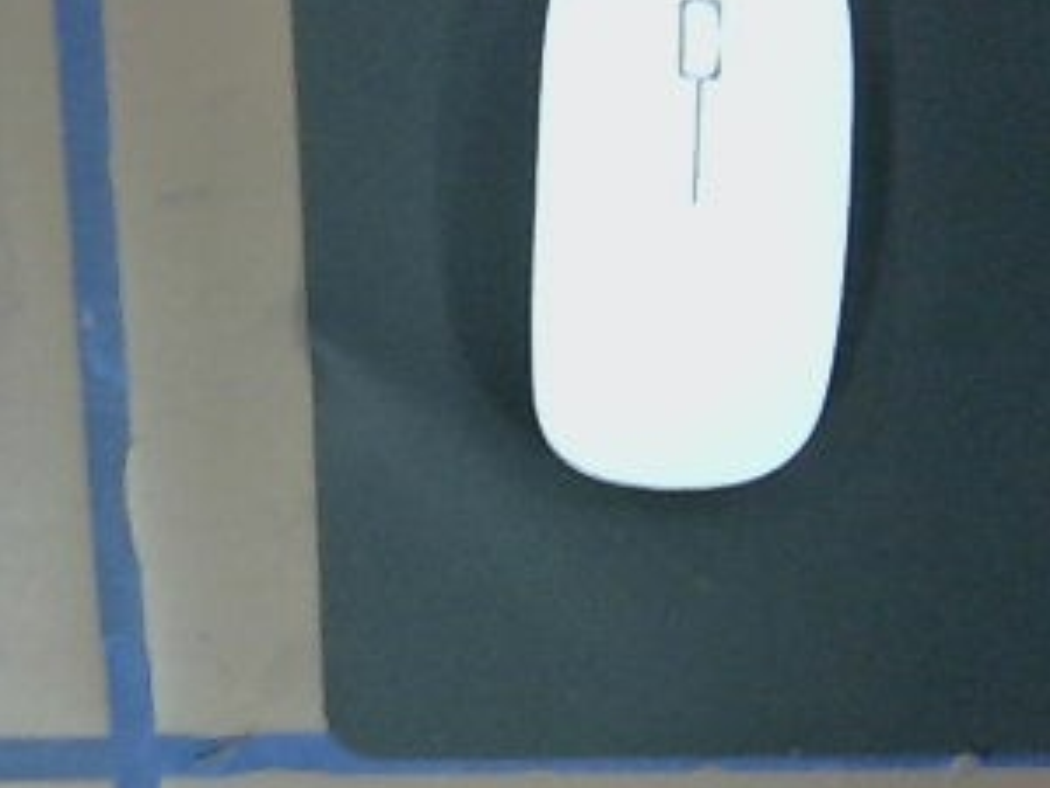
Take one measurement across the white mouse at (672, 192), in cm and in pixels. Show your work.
Real span ≈ 5.8 cm
Endpoints: (535, 187), (847, 200)
Span in the image = √((847 − 535)² + (200 − 187)²) = 312 px
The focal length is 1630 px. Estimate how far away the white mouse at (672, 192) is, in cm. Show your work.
Depth = focal length × real span / span in the image = 1630 × 5.8 / 312 = 30.3 cm
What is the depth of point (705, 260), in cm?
30.5
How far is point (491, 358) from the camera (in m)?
0.333
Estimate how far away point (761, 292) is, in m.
0.306
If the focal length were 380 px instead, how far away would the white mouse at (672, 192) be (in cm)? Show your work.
Depth = focal length × real span / span in the image = 380 × 5.8 / 312 = 7.1 cm
